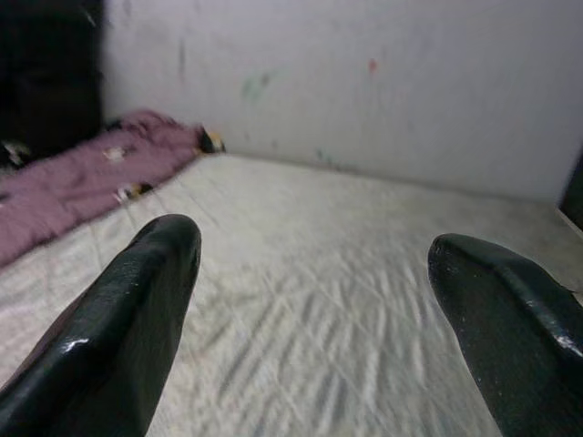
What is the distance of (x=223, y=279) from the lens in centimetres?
76.5

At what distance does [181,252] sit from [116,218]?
982mm

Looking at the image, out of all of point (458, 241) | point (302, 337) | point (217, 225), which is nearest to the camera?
point (458, 241)

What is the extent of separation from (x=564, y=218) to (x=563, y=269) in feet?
1.199

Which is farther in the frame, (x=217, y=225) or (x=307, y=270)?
(x=217, y=225)

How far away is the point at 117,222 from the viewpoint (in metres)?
0.945

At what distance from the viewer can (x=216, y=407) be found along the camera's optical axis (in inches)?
19.98

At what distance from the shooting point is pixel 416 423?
511 millimetres

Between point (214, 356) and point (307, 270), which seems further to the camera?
point (307, 270)

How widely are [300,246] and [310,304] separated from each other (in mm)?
216

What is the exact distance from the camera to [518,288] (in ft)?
0.221

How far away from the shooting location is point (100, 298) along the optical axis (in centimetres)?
6.3

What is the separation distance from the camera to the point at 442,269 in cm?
9.6

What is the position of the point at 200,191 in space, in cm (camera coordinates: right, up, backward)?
(-29.4, 8.1, -116.6)

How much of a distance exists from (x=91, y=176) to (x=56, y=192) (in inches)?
5.66

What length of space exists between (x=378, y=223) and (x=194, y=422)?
73.1 centimetres

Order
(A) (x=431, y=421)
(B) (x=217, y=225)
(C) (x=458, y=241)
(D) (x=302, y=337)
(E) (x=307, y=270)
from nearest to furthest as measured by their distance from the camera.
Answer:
1. (C) (x=458, y=241)
2. (A) (x=431, y=421)
3. (D) (x=302, y=337)
4. (E) (x=307, y=270)
5. (B) (x=217, y=225)

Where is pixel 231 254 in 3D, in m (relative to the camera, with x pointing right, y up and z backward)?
(-0.144, -0.085, -0.853)

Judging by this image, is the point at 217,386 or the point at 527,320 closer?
the point at 527,320

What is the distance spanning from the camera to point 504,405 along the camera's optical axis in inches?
2.76

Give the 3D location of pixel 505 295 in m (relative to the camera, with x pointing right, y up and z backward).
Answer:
(0.039, -0.015, -0.069)

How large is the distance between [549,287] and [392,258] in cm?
85.7

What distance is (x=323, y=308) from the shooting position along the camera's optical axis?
0.711m
